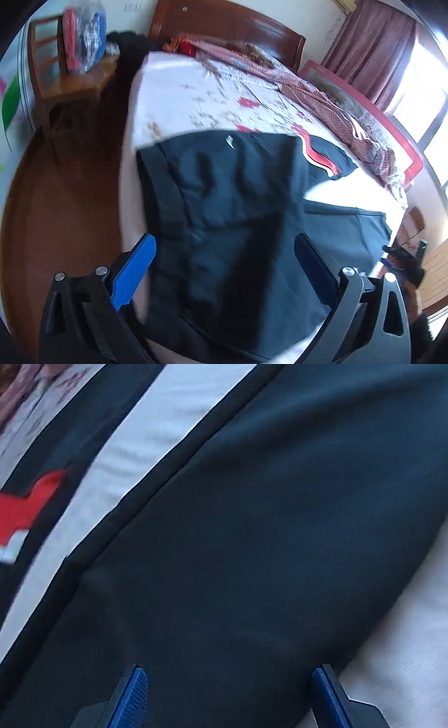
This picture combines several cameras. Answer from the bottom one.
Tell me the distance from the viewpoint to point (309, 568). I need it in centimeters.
15.0 cm

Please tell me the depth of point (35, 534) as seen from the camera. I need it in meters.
0.329 m

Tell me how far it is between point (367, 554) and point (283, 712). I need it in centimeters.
6.9 cm

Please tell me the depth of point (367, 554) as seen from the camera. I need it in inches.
5.4 in

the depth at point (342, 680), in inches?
5.1 in

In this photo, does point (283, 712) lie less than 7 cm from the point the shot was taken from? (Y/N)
N

